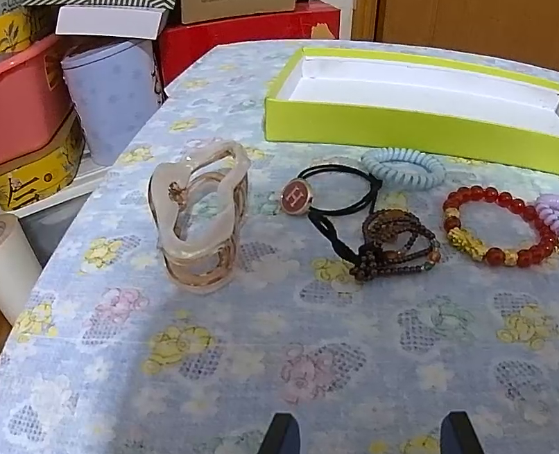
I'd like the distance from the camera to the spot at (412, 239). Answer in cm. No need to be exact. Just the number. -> 22
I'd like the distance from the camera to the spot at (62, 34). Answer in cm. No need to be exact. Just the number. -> 68
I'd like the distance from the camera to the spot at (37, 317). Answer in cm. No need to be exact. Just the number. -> 20
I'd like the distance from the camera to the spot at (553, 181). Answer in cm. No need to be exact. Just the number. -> 27
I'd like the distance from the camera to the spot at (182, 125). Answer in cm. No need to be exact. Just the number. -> 35
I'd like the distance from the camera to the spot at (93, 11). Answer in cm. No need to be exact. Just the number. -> 68
